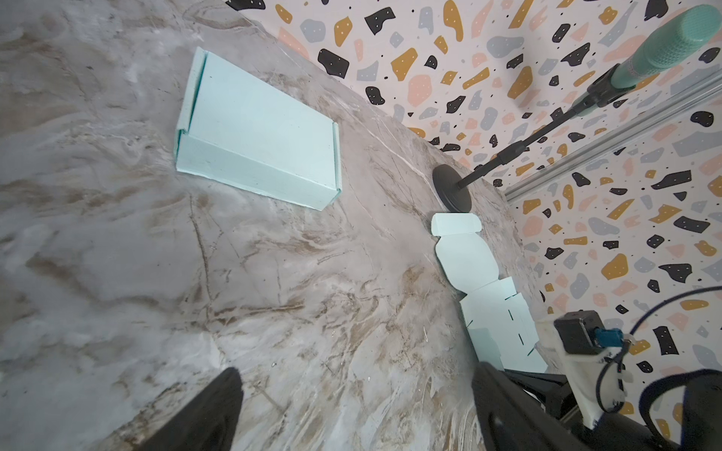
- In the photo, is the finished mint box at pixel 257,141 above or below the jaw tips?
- Above
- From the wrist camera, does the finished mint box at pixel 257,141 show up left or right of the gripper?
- Left
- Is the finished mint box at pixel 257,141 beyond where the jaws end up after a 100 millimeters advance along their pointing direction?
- Yes
